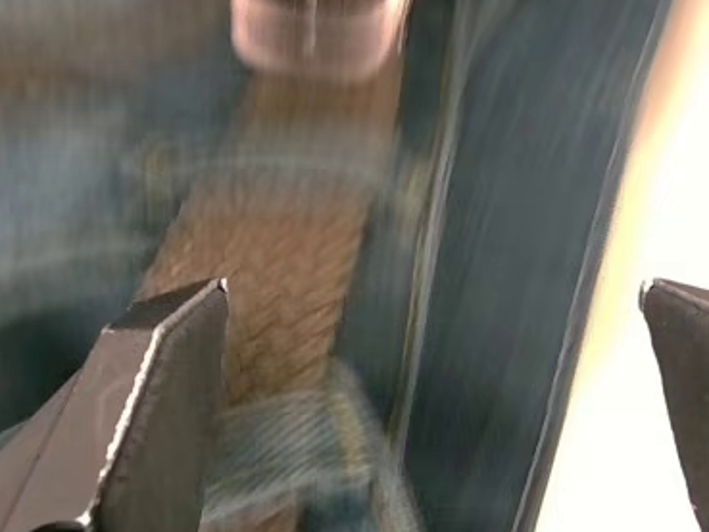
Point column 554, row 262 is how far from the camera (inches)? Estimated at 6.0 inches.
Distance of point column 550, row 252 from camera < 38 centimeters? yes
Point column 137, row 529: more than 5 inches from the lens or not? no
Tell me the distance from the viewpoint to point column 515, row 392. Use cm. Close to 13.8 centimeters.
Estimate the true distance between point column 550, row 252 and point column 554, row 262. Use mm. Close to 2 millimeters.
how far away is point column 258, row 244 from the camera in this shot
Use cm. 12.0 centimeters from the camera.
